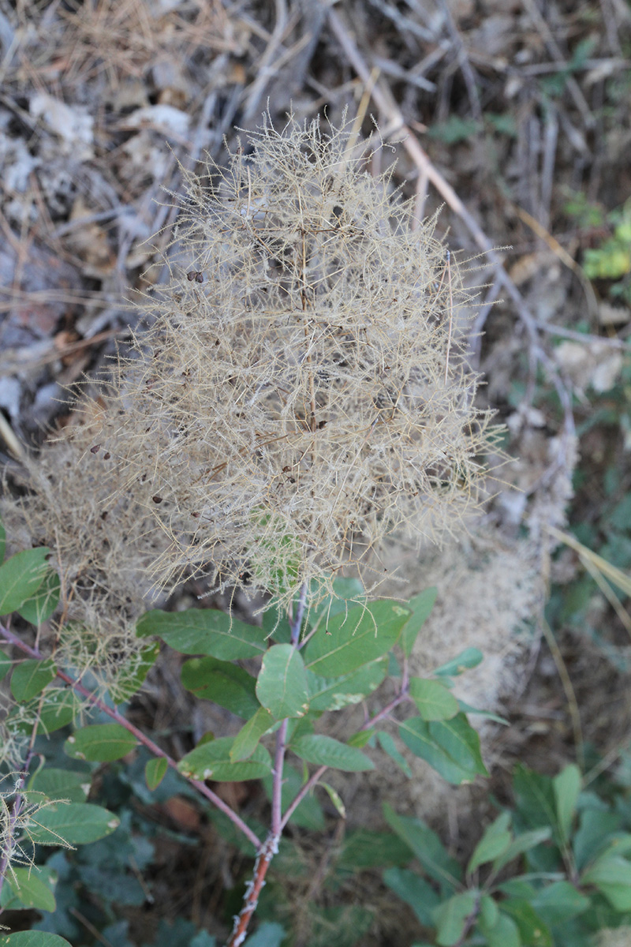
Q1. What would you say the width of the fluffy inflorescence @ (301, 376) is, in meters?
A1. 0.127 m

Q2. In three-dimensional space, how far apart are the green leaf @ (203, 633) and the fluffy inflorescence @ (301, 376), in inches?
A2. 4.2 in

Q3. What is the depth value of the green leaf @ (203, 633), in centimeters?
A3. 33.5 cm

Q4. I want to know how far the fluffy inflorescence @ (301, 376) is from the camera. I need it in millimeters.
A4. 304 mm

